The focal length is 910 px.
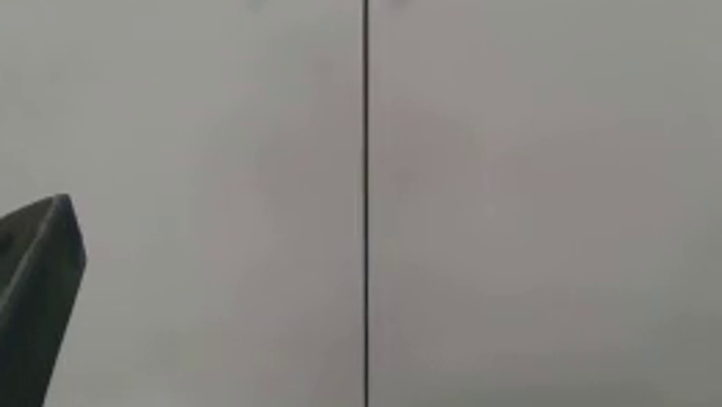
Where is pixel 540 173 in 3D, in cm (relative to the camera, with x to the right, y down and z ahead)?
(11.8, -2.0, 60.5)

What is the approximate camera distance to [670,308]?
681mm

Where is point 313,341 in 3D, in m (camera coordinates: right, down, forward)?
(-0.039, 0.111, 0.718)

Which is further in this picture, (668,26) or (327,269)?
(327,269)

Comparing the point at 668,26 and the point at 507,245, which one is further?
the point at 507,245

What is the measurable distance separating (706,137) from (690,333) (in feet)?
0.612

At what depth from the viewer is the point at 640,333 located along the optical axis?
697 mm

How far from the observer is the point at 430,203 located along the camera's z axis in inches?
24.64

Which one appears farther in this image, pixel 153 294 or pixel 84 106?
pixel 153 294

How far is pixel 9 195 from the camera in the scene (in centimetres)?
62.8

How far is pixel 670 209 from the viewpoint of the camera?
0.619 metres

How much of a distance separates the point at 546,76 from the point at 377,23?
0.109m

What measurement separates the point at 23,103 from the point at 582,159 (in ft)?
1.196

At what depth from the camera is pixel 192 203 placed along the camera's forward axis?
632 mm

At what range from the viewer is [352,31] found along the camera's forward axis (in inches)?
21.49

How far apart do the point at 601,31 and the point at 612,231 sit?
6.15 inches

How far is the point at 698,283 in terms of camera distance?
663 millimetres

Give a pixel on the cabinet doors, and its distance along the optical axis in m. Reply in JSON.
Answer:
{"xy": [355, 56], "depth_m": 0.557}
